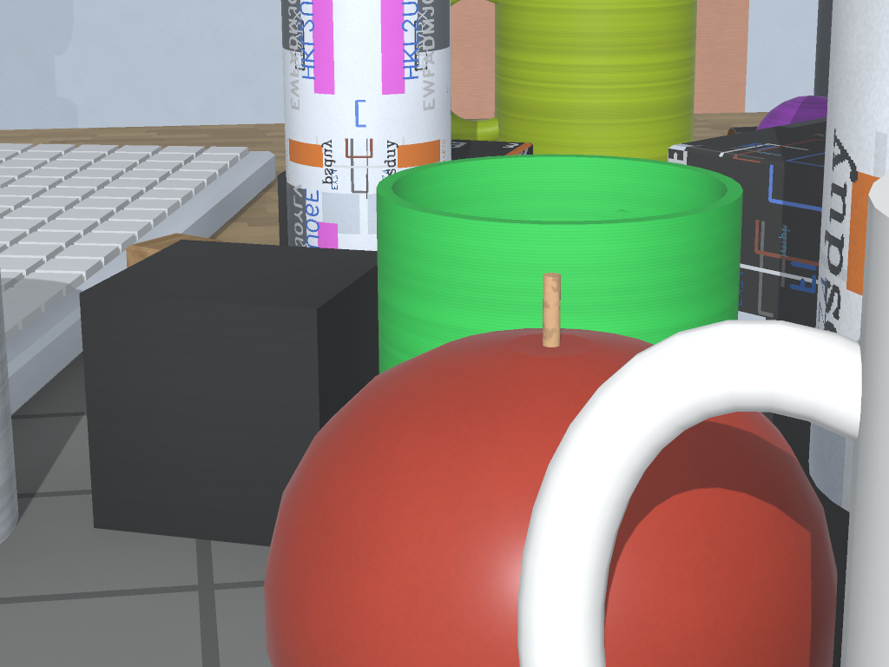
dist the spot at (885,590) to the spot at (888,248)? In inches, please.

1.4 inches

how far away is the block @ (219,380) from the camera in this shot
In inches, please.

14.8 inches

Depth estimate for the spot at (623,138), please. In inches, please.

28.8 inches

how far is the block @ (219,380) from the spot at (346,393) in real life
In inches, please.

1.1 inches

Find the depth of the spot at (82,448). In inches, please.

17.5 inches

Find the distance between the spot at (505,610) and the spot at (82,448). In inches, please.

9.5 inches

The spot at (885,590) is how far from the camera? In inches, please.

7.1 inches

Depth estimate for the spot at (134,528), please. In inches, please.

15.4 inches

